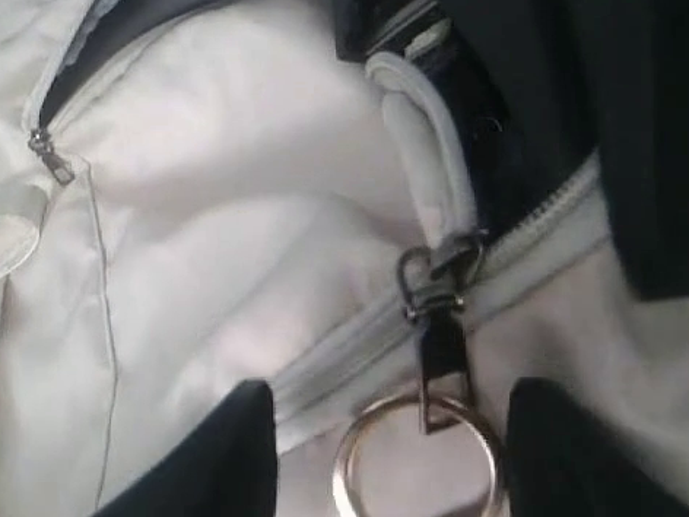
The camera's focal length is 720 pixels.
Query: Say the depth of the surface at x=197, y=88. I need it in centimetres. Round it. Digits only.
Result: 35
Query: Estimate how far the surface at x=91, y=333 lies from the surface at x=86, y=130 in the physical scene. I need it in centimetres. Round it. Digits only.
Result: 11
Query: Distance of the surface at x=45, y=53 from the lens (centimetres)? Round it. Digits only.
Result: 35
